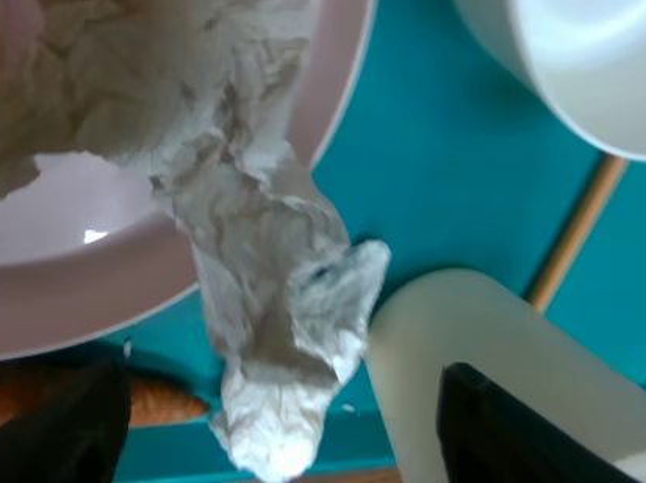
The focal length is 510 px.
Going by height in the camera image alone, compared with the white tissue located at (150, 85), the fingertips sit lower.
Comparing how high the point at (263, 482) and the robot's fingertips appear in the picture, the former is lower.
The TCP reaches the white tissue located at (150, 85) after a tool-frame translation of 0.8 inches left, 2.1 inches up and 0.4 inches forward.
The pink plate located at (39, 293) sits 3.0 inches from the gripper's fingertips.
